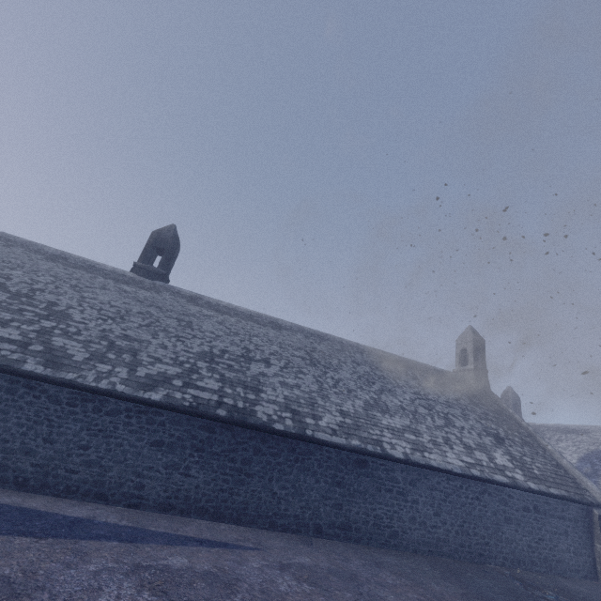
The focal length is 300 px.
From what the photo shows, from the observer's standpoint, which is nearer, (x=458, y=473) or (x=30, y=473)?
(x=30, y=473)

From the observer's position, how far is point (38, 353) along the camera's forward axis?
31.1ft

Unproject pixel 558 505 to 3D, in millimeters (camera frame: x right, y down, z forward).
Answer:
(11192, 8909, 13047)

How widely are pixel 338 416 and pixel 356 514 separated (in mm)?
3266

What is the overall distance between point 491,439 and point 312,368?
384 inches

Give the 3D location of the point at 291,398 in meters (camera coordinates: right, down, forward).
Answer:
(-0.36, 3.96, 12.14)

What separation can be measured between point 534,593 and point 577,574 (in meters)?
5.48

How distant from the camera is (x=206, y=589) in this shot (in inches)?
217

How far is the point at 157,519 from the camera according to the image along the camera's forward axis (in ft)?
27.0

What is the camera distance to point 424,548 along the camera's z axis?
10.7 metres

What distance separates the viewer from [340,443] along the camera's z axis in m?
10.8

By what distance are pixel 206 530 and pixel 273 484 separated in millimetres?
2380

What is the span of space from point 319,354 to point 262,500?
8158mm

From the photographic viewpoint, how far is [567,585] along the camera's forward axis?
1093 cm

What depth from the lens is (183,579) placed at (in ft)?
18.5

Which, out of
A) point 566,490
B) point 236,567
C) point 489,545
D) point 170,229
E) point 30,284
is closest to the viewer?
point 236,567

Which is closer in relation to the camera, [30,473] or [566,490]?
[30,473]

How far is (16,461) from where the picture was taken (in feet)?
26.8

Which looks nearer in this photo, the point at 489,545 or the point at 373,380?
the point at 489,545

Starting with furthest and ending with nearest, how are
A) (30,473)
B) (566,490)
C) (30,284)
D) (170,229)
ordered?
1. (170,229)
2. (566,490)
3. (30,284)
4. (30,473)

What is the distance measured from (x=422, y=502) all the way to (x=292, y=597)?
7337 mm

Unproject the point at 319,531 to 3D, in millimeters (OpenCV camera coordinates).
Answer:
(633, 7582, 9883)

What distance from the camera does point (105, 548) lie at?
20.0 ft
